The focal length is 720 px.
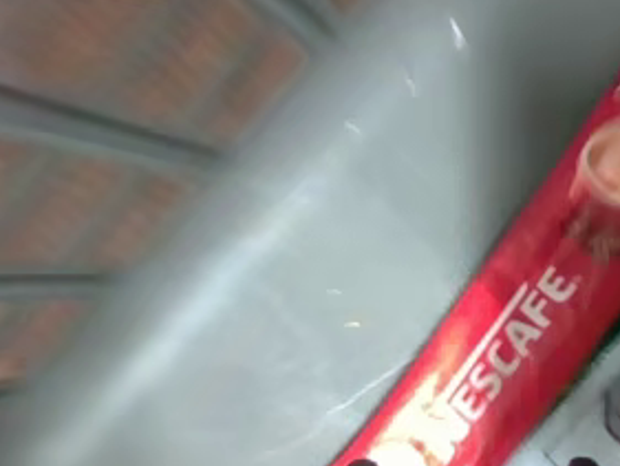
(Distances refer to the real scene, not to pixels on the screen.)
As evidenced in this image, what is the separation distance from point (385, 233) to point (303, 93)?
0.129 ft

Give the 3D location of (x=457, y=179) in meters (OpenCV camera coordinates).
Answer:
(0.036, -0.013, 0.172)

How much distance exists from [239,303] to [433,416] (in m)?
0.060

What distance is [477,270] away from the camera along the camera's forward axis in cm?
16.6

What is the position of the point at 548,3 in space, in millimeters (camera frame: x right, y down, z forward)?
(57, -55, 165)

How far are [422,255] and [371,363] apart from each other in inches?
1.17

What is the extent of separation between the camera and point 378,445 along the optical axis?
6.52 inches

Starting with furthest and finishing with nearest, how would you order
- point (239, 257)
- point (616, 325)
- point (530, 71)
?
point (239, 257), point (530, 71), point (616, 325)

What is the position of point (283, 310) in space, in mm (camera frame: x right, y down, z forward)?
(-6, 20, 187)

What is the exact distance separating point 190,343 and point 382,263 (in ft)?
0.181

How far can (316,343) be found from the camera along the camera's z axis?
18.3 cm

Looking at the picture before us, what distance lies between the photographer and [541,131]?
0.166 metres

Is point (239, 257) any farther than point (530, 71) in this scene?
Yes

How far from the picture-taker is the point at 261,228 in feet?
0.619

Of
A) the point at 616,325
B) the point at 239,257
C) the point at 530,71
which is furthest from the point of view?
the point at 239,257

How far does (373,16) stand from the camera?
0.174 meters

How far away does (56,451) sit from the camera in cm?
20.3

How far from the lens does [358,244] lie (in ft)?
0.592

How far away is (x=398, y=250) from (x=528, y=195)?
1.36 inches

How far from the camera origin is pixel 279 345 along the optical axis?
0.187 meters

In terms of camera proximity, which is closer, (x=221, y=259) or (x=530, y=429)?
(x=530, y=429)

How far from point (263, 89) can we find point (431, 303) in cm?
6.4
